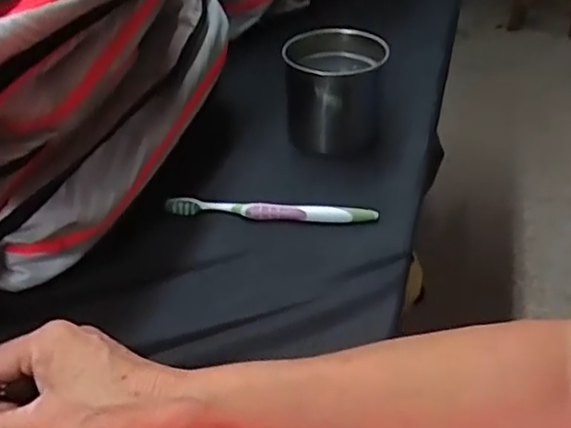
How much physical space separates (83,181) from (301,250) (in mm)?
184

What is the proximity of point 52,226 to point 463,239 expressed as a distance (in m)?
1.31

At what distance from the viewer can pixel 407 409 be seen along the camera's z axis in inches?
12.75

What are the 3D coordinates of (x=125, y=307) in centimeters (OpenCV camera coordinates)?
(-12.2, 7.1, 46.8)

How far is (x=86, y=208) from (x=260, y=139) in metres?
0.26

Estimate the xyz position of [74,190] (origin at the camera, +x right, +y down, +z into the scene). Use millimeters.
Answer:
(-158, -18, 458)

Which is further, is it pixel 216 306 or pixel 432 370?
pixel 216 306

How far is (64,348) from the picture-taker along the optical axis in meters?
0.34

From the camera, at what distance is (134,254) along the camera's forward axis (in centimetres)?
50.5

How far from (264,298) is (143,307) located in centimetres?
9.3

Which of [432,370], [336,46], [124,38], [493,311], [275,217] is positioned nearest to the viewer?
[432,370]

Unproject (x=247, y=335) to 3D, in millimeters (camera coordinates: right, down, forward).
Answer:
(-27, 86, 438)

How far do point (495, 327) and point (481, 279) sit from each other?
4.345ft

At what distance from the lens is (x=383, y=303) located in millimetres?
474

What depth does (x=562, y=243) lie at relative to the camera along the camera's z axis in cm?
170.2

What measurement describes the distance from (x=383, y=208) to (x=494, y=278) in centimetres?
115.9

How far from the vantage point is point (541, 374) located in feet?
1.03

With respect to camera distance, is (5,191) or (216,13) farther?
(216,13)

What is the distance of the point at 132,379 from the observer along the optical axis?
0.33 meters

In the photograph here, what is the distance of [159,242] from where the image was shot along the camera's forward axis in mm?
518

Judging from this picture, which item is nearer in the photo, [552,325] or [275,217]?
[552,325]

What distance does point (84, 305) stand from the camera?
1.519 ft

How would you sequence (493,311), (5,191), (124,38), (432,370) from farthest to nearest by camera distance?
(493,311) → (124,38) → (5,191) → (432,370)
